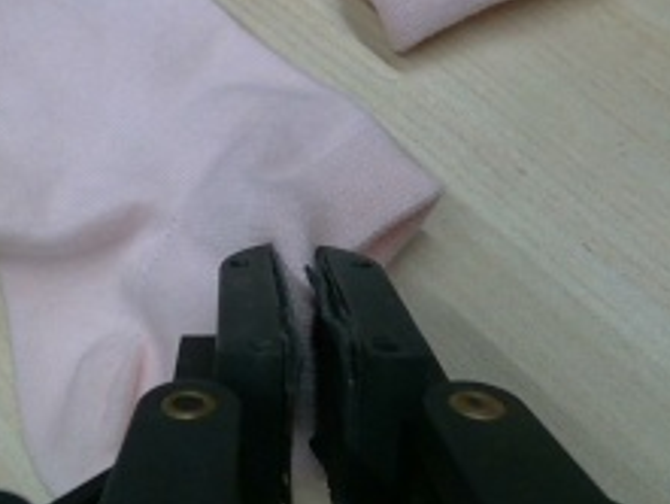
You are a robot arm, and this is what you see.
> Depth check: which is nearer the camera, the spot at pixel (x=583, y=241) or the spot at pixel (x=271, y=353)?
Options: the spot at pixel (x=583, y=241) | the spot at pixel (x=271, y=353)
the spot at pixel (x=271, y=353)
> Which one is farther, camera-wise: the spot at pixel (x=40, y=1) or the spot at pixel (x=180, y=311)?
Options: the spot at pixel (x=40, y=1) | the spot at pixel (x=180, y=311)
the spot at pixel (x=40, y=1)
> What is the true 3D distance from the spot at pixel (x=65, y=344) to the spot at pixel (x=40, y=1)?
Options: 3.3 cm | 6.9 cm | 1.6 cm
6.9 cm
